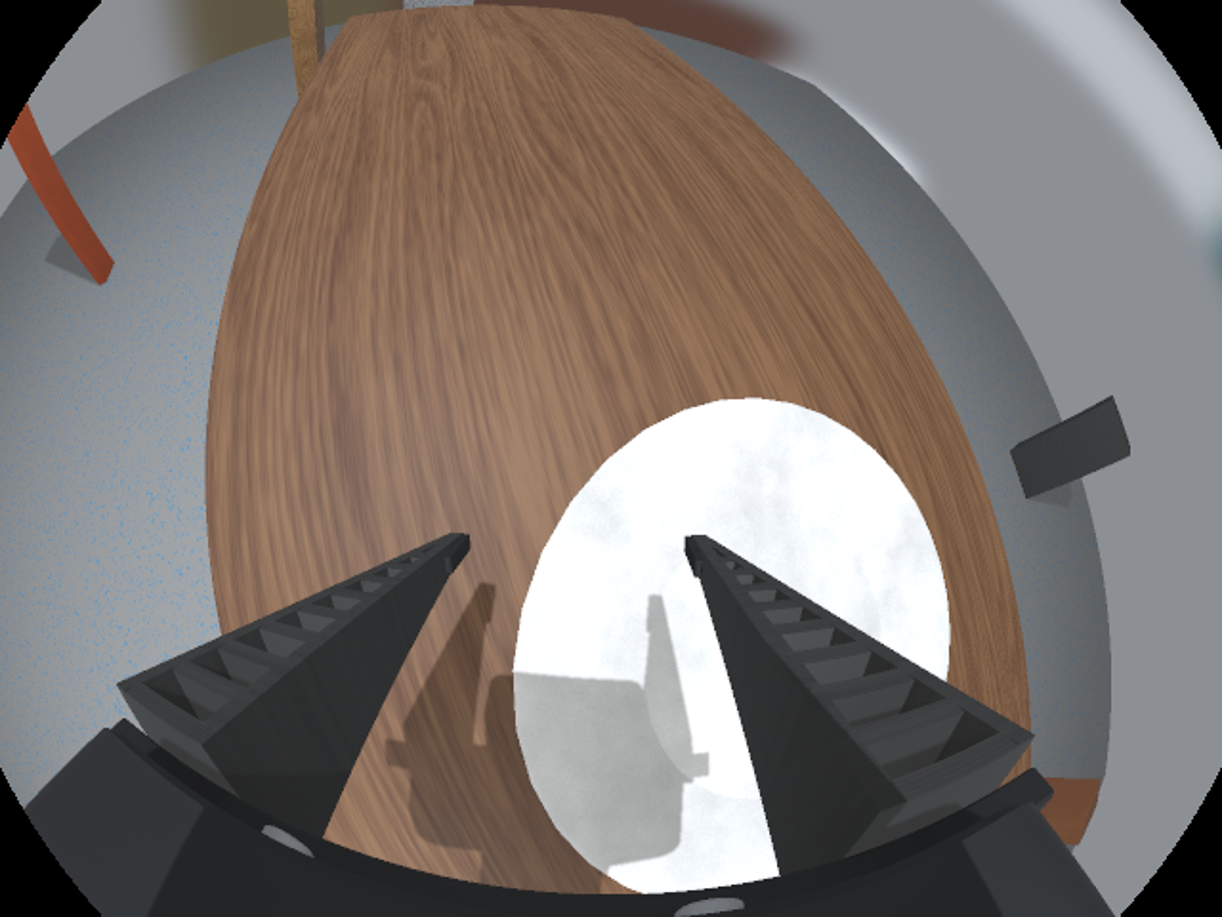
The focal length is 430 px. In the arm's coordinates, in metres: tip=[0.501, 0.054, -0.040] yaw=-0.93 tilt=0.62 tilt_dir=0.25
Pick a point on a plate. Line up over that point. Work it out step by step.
Plate: at (650, 642)
Where the gripper would land if it went straight down: (555, 559)
Error right in the picture ≈ 0.042 m
Error up in the picture ≈ -0.032 m
Picture right, in the arm's axes = (cos(yaw), sin(yaw)) = (cos(-0.93), sin(-0.93)) = (0.598, -0.802)
Picture up, in the arm's axes = (-sin(yaw), cos(yaw)) = (0.802, 0.598)
Move = error right * picture right + error up * picture up = 0.042 * (0.598, -0.802) + (-0.032) * (0.802, 0.598) = (-0.001, -0.053) m
Goal = tip + move = (0.501, 0.054) + (-0.001, -0.053) = (0.500, 0.001) m
Length of the move = sqrt((-0.001)^2 + (-0.053)^2) = 0.053 m
Already lined up (within 0.02 m)? 0.053 >= 0.02, so no
